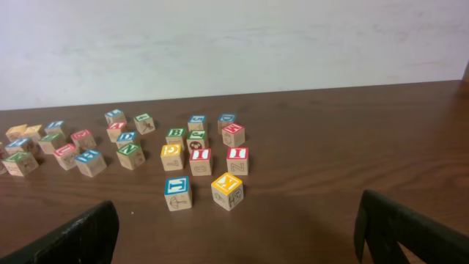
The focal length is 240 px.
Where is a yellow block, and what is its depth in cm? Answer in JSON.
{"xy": [227, 191], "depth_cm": 29.1}
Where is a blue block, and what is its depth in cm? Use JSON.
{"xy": [177, 192], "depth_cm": 29.7}
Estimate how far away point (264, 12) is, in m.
0.527
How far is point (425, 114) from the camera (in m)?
0.470
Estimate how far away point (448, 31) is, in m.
0.548
